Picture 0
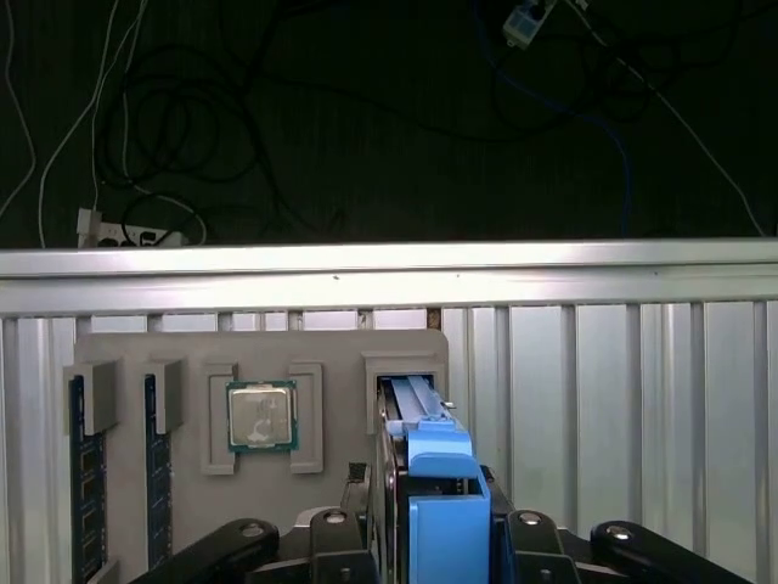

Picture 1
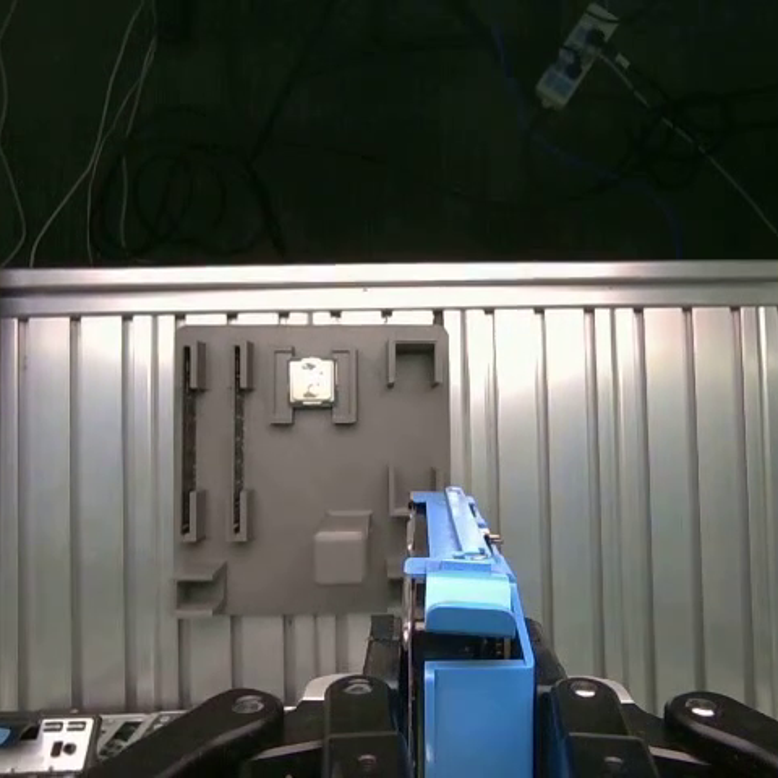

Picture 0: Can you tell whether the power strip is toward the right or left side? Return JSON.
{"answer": "left"}
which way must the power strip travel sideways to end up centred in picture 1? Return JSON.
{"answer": "left"}
